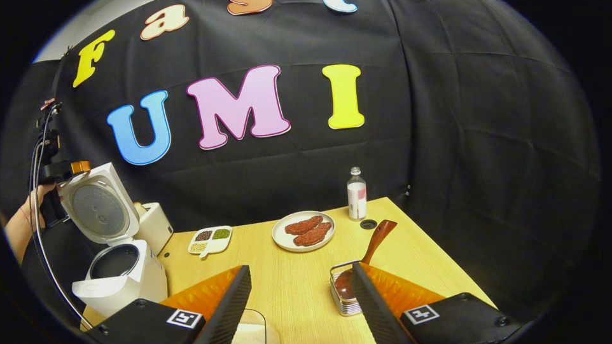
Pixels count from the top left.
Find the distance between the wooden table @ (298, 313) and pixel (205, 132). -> ~721 millimeters
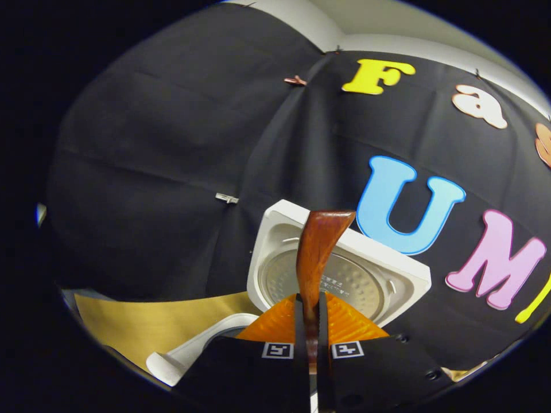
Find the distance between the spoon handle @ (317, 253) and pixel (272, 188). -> ~579 millimeters
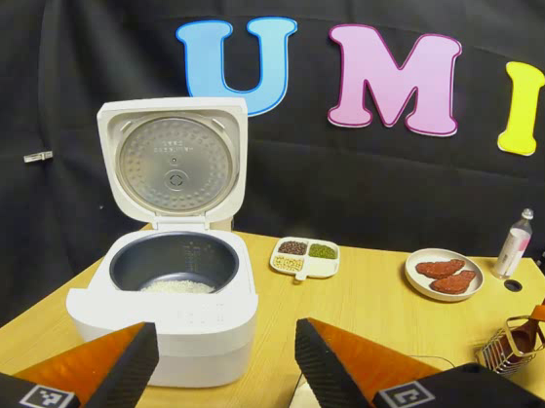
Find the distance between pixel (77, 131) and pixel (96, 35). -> ~372 millimeters
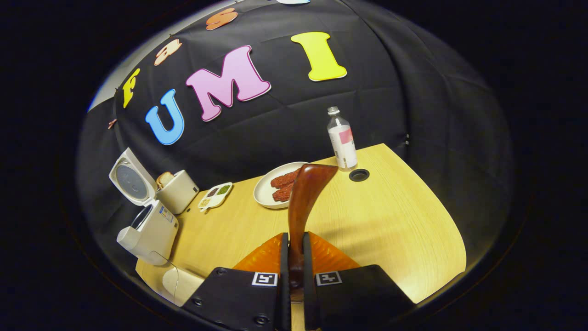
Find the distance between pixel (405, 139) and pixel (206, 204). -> ~984 millimeters
